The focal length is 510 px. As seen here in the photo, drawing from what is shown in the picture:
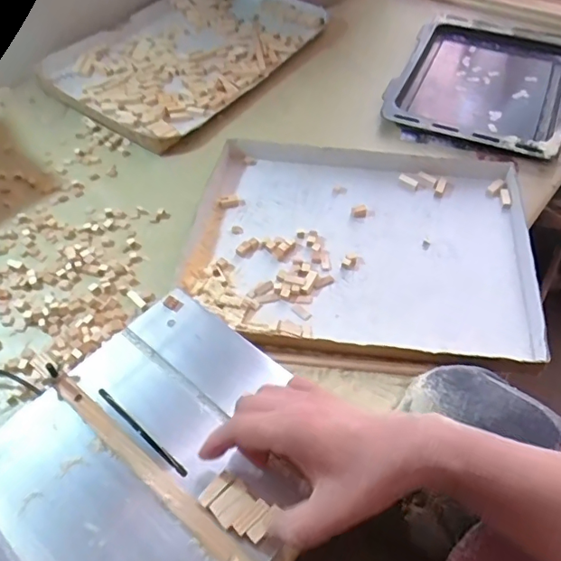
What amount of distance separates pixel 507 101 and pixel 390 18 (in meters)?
0.325

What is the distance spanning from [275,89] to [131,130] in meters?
0.251

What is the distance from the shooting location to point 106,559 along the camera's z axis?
0.352 m

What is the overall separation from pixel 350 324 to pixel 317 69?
0.535 m

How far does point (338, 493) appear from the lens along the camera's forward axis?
31.5 centimetres

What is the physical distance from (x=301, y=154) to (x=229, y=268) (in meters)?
0.211

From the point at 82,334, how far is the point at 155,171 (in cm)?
27.9

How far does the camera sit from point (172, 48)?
2.973 ft

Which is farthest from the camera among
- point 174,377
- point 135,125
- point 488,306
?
point 135,125

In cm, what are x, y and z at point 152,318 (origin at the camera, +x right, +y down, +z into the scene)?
(-11.7, 3.5, 47.2)

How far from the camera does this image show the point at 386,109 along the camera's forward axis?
76.8 cm

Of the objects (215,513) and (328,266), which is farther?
(328,266)

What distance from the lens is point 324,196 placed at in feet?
2.246

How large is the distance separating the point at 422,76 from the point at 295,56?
23.1 cm

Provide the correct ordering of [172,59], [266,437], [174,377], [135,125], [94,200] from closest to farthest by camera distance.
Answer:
[266,437] → [174,377] → [94,200] → [135,125] → [172,59]

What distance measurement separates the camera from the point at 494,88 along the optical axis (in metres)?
0.821

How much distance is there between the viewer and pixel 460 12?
3.182 ft

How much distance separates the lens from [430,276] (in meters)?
0.595

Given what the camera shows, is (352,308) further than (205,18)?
No

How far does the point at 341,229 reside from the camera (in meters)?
0.644

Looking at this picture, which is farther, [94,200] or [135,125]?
[135,125]

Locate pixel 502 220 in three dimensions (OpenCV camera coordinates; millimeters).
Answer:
(282, -76, 640)

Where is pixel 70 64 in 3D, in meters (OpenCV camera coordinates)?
(-0.358, -0.368, 0.867)
